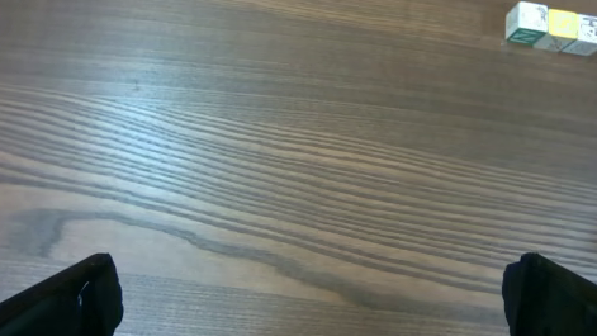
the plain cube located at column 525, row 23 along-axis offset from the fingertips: 34cm
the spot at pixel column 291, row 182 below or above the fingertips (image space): above
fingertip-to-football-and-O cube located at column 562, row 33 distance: 42cm
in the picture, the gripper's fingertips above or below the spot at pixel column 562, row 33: below
